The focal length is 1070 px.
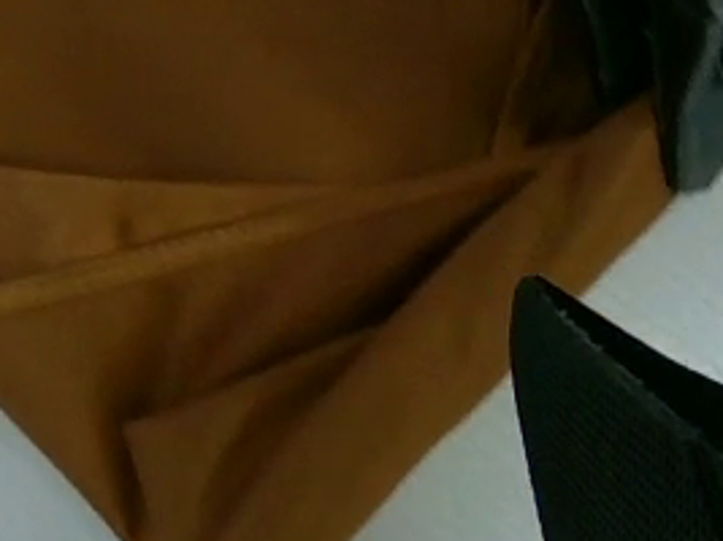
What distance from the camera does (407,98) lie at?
0.27 meters

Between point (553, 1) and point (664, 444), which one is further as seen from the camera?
point (553, 1)

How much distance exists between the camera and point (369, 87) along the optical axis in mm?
274

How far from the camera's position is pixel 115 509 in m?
0.25

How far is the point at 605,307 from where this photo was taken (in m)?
0.27

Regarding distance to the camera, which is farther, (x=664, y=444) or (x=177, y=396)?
(x=177, y=396)

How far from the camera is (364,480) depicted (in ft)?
0.81

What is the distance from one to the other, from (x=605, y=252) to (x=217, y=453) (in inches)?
4.02

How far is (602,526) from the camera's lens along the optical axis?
11.6 centimetres

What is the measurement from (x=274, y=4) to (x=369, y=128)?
0.140 ft

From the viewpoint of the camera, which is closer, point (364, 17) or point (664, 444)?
point (664, 444)

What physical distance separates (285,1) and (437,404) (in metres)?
0.11

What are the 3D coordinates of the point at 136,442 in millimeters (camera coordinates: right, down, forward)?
(-54, 41, 255)

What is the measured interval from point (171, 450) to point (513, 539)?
0.08 meters

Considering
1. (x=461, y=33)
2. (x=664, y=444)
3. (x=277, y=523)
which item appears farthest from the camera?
(x=461, y=33)

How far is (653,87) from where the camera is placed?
0.24m

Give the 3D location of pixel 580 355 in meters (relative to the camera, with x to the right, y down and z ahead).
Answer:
(0.024, 0.009, 0.122)

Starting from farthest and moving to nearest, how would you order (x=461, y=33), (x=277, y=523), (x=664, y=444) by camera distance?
(x=461, y=33)
(x=277, y=523)
(x=664, y=444)

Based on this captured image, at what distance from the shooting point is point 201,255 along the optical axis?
26.4cm

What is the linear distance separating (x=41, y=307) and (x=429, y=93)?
11.2cm

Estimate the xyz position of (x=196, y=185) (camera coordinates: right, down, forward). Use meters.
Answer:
(-0.042, -0.022, 0.268)

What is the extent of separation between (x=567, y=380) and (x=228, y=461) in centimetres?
14.2

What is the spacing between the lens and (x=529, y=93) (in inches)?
10.66
